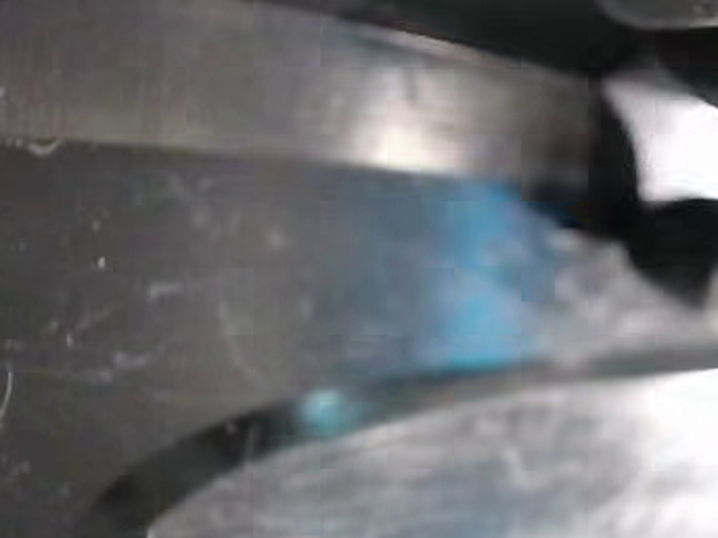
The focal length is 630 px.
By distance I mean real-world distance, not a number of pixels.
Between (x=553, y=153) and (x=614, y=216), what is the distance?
1.7 centimetres

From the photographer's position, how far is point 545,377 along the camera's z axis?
4.26 inches

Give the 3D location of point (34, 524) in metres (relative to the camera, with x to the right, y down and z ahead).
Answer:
(-0.042, 0.034, 0.091)

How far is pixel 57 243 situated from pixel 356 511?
0.057m

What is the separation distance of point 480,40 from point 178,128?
4.7 cm

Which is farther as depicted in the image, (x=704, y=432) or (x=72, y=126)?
(x=704, y=432)

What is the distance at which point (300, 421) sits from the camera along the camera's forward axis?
0.324ft

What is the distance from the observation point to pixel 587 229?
11.0cm

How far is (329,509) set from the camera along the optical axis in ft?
0.326

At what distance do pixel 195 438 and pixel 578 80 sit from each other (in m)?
0.084

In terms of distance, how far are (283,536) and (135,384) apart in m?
0.032

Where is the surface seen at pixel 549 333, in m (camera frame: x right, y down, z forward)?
(0.034, 0.012, 0.109)

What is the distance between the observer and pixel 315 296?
0.101m

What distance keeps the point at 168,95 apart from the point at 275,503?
6.0 cm

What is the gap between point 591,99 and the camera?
0.107 meters

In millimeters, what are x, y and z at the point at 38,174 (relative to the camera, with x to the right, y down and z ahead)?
(-40, -12, 92)

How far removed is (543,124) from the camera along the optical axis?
0.106 metres

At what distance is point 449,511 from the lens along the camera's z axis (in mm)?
104

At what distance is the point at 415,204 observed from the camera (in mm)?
104
